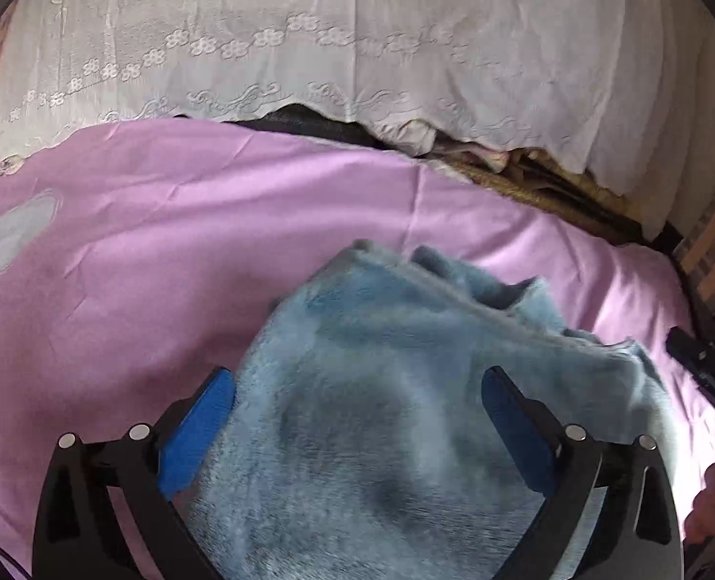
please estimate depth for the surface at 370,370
5.5 in from the camera.
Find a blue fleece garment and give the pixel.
389,435
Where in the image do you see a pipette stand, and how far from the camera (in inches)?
I can't see the pipette stand here.
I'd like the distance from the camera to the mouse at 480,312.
I don't see any mouse in this image.
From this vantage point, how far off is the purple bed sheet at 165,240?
That's 8.2 in.
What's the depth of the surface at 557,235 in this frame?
The surface at 557,235 sits about 14.5 in away.
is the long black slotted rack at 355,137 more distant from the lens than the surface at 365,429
I can't answer that: there isn't a long black slotted rack in the photo.
